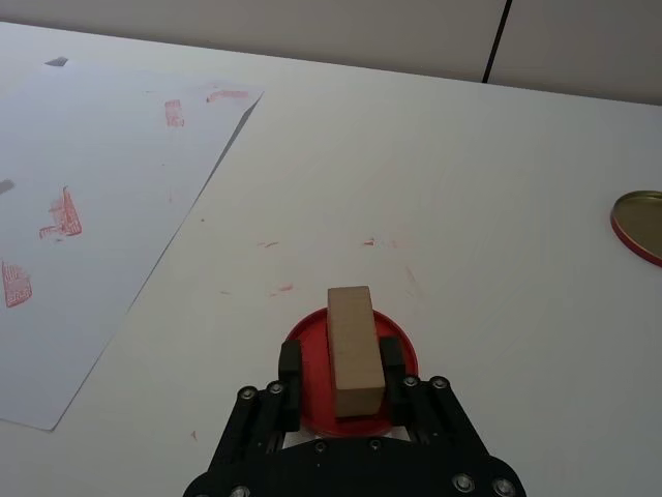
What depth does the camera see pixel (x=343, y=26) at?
14.6in
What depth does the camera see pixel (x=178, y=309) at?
8.5in
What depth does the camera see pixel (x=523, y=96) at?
14.0in
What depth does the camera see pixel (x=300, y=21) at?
14.7in
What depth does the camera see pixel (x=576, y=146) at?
12.3in
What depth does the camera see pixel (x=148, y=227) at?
10.0in
